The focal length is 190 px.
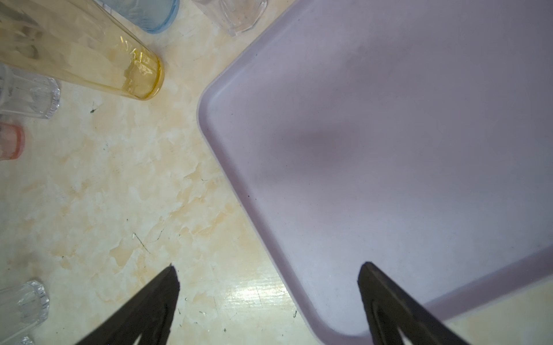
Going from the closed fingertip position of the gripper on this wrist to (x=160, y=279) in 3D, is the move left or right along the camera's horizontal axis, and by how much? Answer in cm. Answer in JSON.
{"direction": "left", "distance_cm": 4.5}

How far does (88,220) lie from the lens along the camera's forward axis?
0.889ft

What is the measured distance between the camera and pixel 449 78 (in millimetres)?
154

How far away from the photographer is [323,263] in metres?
0.174

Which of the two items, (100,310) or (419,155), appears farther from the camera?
(100,310)

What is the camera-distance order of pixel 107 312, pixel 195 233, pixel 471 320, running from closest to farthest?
pixel 471 320 < pixel 195 233 < pixel 107 312

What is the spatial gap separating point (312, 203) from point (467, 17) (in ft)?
0.608

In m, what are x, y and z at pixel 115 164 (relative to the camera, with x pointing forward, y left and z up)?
(0.259, 0.204, 0.000)

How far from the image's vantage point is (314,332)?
16.9cm

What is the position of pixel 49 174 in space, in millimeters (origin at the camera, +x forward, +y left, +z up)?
(303, 343, -16)

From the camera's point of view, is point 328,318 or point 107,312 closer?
point 328,318

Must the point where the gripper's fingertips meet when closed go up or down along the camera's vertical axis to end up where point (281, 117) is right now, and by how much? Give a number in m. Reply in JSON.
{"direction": "up", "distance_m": 0.093}

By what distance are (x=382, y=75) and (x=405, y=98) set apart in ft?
0.087

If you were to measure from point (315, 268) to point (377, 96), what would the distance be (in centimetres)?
15.2

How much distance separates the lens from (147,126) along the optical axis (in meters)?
0.244

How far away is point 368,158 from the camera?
0.167m

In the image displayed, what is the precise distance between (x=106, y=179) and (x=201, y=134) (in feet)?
0.520

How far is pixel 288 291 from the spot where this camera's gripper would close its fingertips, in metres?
0.107

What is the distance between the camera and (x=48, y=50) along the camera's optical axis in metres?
0.148

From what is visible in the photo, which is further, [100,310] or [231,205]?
[100,310]

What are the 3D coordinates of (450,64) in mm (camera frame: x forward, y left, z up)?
(154, -145, 74)

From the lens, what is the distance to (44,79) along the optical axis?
0.956ft

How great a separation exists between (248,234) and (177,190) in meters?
0.098

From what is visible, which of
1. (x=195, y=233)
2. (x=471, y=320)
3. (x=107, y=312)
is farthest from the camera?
(x=107, y=312)

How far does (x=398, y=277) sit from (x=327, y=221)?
0.219 ft

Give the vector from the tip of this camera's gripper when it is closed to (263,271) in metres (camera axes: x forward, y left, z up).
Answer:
(0.097, 0.004, -0.049)

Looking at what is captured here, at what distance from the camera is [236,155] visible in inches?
8.05
